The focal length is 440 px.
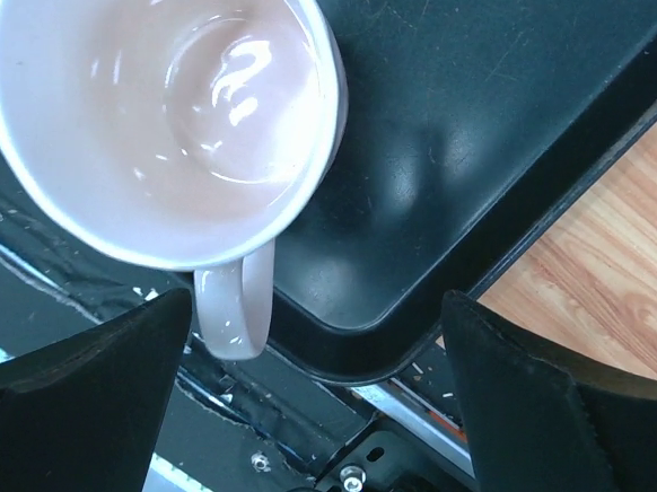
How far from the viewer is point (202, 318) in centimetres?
13.2

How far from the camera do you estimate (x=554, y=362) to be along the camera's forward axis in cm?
8.5

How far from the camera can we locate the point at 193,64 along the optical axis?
16.2 centimetres

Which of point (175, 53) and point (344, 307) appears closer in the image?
point (175, 53)

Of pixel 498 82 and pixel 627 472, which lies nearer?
pixel 627 472

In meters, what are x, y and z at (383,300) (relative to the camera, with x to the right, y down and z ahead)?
(0.026, 0.026, 0.210)

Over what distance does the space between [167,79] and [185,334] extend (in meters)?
0.091

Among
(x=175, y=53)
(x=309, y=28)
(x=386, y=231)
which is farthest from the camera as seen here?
(x=386, y=231)

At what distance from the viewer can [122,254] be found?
0.373 feet

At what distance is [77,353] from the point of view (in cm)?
9.0

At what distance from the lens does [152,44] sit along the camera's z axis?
14.7 cm

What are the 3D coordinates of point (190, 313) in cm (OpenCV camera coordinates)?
(-4.7, 2.3, 15.1)

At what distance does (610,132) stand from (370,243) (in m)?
0.104

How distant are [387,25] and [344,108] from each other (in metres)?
0.036

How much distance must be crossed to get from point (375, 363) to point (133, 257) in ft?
0.400

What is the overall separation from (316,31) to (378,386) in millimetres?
180

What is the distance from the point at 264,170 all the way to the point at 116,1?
0.074 m

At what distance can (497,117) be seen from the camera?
0.180 meters

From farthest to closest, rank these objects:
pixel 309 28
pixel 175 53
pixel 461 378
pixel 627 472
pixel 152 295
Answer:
pixel 152 295
pixel 175 53
pixel 461 378
pixel 309 28
pixel 627 472

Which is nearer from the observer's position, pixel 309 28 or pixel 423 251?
pixel 309 28

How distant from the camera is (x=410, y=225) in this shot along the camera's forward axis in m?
0.198

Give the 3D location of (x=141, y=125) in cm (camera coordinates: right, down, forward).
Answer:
(-6.4, -4.1, 14.9)

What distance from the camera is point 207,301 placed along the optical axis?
129mm
